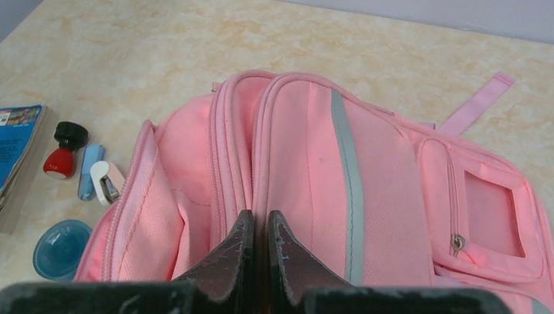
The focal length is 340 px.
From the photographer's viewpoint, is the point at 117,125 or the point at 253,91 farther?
the point at 117,125

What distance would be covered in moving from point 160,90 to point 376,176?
0.433 meters

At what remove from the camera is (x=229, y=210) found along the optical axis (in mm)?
158

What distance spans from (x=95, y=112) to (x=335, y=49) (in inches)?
15.73

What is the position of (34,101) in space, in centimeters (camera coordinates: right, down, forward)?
(-40.4, -9.3, 55.5)

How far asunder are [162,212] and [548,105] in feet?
1.808

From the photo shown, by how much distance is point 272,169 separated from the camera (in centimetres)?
17.6

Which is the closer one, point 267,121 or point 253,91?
point 267,121

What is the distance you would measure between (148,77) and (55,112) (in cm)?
15.9

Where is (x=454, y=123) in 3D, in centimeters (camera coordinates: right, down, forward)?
(24.7, -4.7, 47.3)

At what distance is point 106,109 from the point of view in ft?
1.750

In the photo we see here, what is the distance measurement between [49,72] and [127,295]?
0.694m

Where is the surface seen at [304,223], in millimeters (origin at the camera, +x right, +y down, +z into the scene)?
(14, 34, 172)

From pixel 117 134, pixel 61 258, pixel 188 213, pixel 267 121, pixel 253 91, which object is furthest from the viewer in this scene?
pixel 117 134

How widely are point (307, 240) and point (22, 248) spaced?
0.436 m

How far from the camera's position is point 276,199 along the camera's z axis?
0.168 m

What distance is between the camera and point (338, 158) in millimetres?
196

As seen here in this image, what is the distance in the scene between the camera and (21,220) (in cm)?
44.5

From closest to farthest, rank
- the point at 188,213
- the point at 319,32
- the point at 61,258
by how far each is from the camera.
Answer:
the point at 188,213 → the point at 61,258 → the point at 319,32

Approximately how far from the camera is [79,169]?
1.572 feet

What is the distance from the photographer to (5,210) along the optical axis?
44.4cm

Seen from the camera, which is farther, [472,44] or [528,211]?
[472,44]

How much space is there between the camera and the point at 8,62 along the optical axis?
610mm
